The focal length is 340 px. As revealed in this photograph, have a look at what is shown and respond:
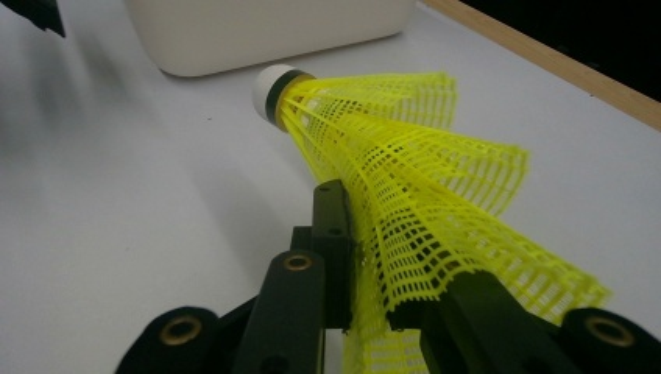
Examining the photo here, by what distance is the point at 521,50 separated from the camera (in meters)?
0.367

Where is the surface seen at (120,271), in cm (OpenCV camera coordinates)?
(-9.8, 3.9, 15.8)

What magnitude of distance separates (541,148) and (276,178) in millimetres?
190

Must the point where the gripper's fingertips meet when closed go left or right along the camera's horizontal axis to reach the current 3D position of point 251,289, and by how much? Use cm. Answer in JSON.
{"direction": "left", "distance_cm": 4.5}

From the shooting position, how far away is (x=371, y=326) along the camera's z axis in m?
0.073

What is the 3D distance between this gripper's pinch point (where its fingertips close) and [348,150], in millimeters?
22

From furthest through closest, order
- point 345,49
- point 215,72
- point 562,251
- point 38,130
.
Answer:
point 345,49 > point 215,72 > point 38,130 > point 562,251

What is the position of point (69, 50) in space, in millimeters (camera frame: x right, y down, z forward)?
(-208, -110, 269)

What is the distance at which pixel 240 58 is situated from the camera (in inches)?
10.20

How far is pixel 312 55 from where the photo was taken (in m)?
0.295

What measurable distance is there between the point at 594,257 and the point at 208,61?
278 mm

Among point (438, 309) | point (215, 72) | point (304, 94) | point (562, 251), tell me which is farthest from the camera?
point (215, 72)

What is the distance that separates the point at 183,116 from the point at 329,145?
0.524 feet

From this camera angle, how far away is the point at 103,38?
0.935 feet

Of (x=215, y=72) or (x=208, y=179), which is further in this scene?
(x=215, y=72)

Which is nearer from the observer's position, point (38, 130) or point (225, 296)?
point (225, 296)

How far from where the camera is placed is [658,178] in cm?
23.3

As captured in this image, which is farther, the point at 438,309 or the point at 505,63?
the point at 505,63

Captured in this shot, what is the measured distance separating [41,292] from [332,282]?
150 mm

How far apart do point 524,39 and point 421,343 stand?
436 millimetres

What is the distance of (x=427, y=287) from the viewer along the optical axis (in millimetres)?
67

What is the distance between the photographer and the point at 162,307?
149 mm

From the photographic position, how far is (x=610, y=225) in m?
0.202

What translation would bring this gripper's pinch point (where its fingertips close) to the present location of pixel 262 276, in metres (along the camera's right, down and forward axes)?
(-0.041, 0.034, 0.050)

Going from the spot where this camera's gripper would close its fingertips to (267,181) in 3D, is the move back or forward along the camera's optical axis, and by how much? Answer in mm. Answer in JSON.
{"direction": "forward", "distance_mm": 88}

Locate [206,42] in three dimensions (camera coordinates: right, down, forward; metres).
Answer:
(-0.086, -0.102, 0.237)

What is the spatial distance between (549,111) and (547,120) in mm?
13
